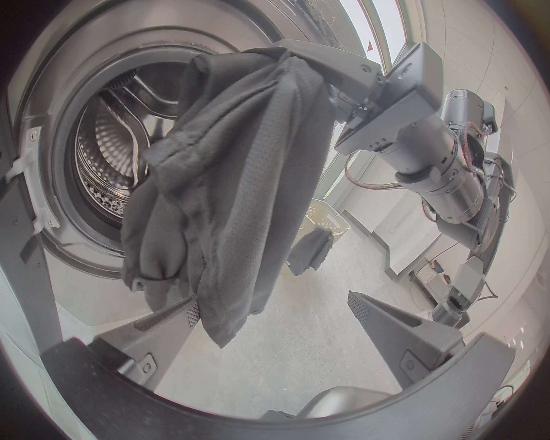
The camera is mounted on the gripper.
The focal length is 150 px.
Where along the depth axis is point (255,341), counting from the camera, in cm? Approx. 45 centimeters.
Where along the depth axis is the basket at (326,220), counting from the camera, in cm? Approx. 93 centimeters.
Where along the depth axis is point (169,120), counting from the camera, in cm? Approx. 30 centimeters.
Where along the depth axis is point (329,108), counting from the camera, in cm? Approx. 7 centimeters.
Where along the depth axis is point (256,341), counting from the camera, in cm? Approx. 45 centimeters.
